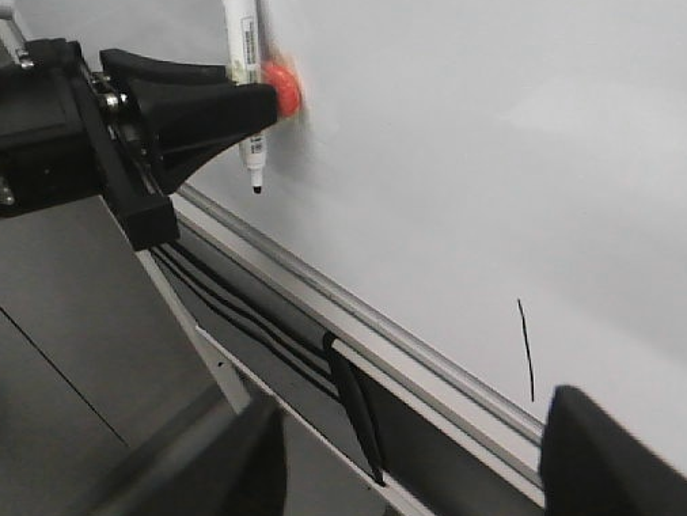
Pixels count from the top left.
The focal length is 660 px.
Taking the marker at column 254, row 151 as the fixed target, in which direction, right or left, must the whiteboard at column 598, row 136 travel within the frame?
left
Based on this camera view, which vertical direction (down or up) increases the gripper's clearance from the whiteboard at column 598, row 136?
down
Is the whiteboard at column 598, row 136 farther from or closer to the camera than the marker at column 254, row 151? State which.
closer
